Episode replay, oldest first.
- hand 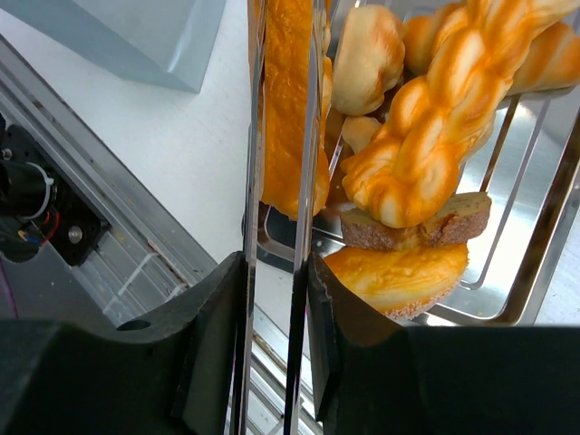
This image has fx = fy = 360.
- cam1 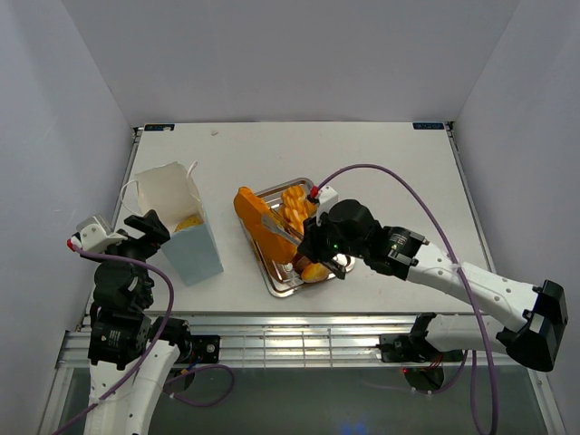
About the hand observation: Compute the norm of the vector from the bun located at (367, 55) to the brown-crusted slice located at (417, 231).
Around 0.130 meters.

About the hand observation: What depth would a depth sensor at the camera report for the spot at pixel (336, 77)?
Around 0.264 meters.

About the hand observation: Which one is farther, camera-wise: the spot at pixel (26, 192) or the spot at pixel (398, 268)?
The spot at pixel (26, 192).

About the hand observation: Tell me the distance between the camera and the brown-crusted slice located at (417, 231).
Around 0.248 meters.

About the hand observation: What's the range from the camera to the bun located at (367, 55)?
Around 0.251 meters.

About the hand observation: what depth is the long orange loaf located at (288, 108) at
Around 0.150 meters.

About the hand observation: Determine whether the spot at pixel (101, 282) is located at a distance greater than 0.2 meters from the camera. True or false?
True.

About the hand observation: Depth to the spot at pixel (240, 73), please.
Around 0.362 meters.

